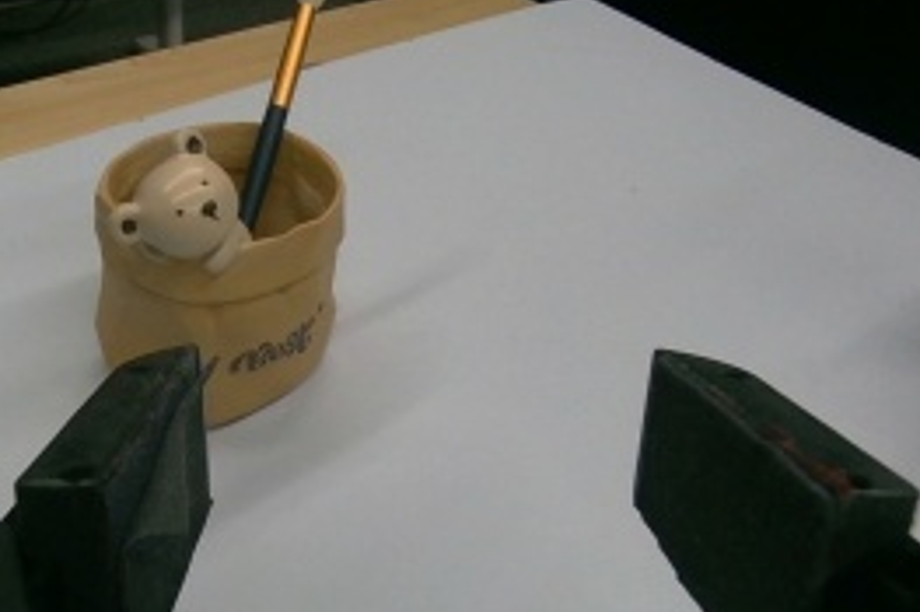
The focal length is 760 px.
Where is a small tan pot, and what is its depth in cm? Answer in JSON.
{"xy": [218, 299], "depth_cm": 22.6}
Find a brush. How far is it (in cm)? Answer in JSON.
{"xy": [281, 89], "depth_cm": 25.2}
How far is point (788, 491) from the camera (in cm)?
7.3
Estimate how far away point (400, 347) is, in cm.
30.9
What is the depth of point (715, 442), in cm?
8.4
